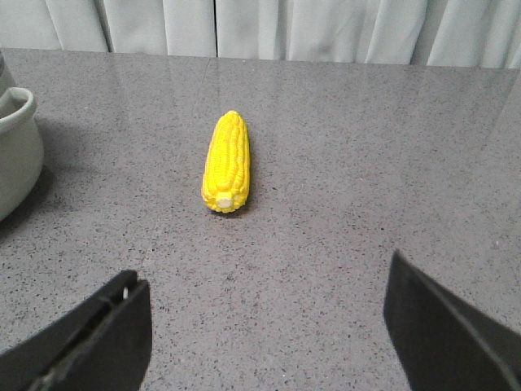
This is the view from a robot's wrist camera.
<question>Is the target, the corn, left or right of where the fingers are? Use a full sentence.</question>
<answer>Relative to the gripper, the corn is on the left.</answer>
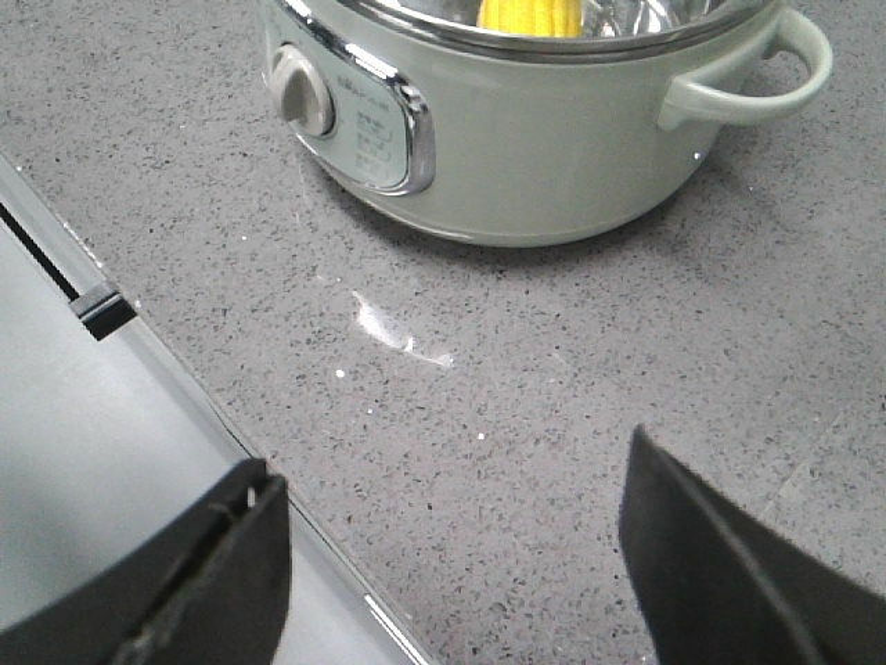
<question>Is the target, the pot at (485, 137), left or right of where the fingers are? Use a full sentence.</question>
<answer>Relative to the gripper, the pot is on the right.</answer>
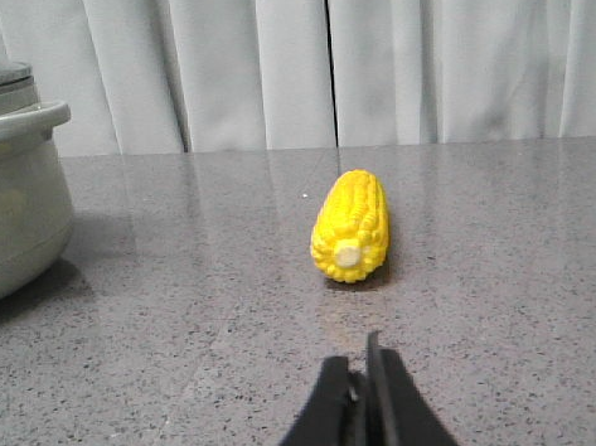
<question>Is the target, the pot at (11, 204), left or right of where the fingers are? Use a full sentence.</question>
<answer>Relative to the gripper, the pot is on the left.</answer>
